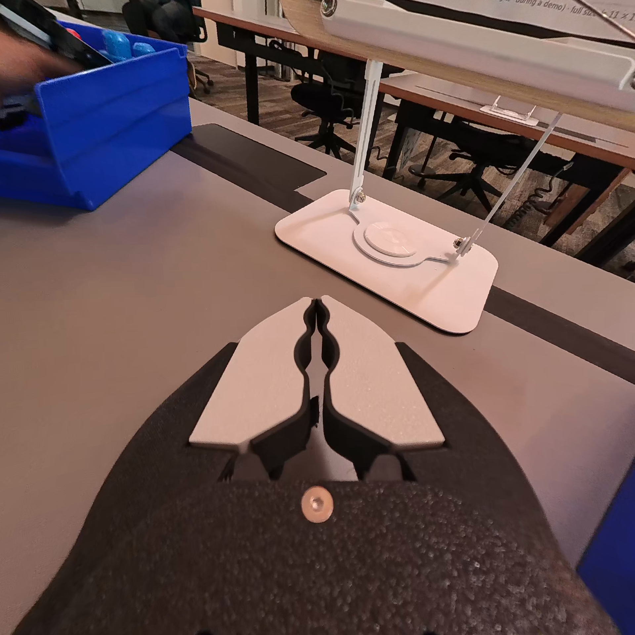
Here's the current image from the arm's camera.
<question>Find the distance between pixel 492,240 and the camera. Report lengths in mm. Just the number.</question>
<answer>348</answer>
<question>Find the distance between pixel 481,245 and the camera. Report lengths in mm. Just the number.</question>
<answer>336</answer>
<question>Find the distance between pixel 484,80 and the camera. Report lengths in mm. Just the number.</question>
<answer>169</answer>
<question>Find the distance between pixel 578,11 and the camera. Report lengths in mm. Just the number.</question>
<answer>140</answer>
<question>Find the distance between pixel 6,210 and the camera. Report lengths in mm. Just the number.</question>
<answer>254</answer>
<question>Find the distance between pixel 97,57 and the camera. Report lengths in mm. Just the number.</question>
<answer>278</answer>
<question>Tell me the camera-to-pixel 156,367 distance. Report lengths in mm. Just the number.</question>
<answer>176</answer>
